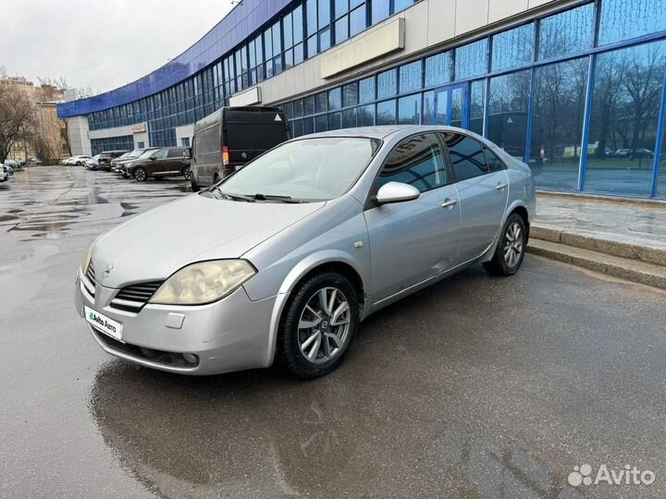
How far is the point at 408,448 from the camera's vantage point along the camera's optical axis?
7.86 feet

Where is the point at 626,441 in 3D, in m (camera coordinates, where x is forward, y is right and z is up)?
(2.41, 1.50, -0.98)

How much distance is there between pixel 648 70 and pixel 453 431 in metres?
8.67

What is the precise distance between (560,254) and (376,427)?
418 centimetres

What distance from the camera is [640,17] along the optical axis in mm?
8367

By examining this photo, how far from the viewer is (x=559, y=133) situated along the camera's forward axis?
996 centimetres

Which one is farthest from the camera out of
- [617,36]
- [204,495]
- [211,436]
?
[617,36]

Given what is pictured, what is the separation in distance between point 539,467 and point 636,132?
27.5 feet

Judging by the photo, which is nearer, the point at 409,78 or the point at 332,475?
the point at 332,475

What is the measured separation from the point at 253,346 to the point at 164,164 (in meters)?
24.4

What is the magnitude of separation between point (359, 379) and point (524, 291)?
2.45m

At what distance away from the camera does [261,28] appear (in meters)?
24.6

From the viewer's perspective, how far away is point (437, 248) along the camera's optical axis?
3.93 metres

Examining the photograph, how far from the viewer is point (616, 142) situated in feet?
29.2

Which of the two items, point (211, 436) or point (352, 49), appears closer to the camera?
point (211, 436)

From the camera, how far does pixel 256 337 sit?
8.89 ft

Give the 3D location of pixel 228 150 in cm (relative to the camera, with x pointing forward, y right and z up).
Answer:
(1277, -283, 270)

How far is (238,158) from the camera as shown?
12.9m

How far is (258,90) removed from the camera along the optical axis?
24.7m

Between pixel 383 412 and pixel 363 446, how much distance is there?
0.34m

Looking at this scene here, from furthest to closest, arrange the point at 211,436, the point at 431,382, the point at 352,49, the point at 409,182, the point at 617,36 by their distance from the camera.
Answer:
the point at 352,49, the point at 617,36, the point at 409,182, the point at 431,382, the point at 211,436

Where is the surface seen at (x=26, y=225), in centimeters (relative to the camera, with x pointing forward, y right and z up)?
(986, -643, 51)

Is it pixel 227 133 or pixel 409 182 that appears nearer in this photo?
pixel 409 182
